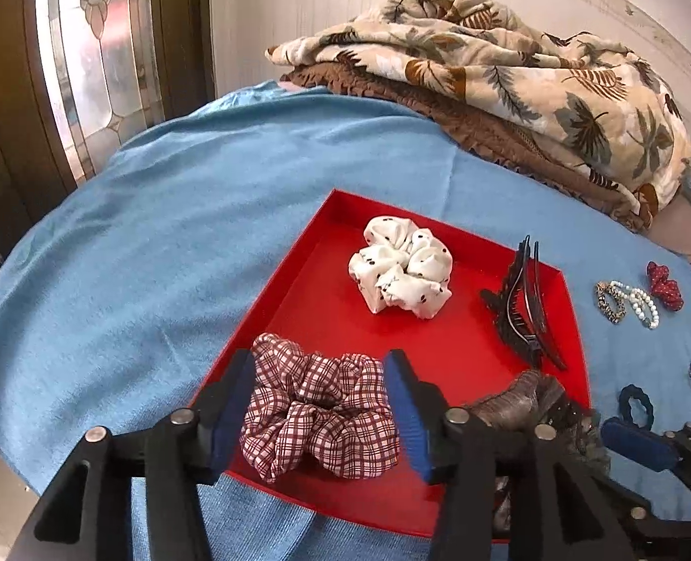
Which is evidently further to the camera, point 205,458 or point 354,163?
point 354,163

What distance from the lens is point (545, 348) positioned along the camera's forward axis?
18.7 centimetres

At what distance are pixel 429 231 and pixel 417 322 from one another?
0.079m

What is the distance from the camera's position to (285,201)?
0.308 m

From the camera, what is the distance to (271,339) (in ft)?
0.506

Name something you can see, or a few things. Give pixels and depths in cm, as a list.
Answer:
- folded leaf-print blanket (498, 65): 42.1 cm
- grey fuzzy scrunchie (524, 401): 14.3 cm
- red tray (323, 302): 22.1 cm
- red plaid scrunchie (318, 421): 12.9 cm
- white dotted scrunchie (400, 270): 21.1 cm

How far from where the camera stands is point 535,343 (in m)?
0.194

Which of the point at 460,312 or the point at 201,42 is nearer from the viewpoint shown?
the point at 460,312

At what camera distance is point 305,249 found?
0.770ft

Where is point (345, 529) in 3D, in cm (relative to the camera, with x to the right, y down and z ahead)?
(0.3, 13.0, 12.3)

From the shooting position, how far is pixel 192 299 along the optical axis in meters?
0.207

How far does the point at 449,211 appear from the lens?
0.341 m

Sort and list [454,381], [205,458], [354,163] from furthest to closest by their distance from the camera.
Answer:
[354,163] → [454,381] → [205,458]

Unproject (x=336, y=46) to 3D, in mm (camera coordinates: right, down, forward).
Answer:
(-9, -517, 541)

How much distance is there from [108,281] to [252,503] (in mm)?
211

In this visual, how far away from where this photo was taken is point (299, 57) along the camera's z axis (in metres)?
0.597

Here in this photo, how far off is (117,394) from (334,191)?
0.236m

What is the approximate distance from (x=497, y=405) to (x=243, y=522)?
148 millimetres
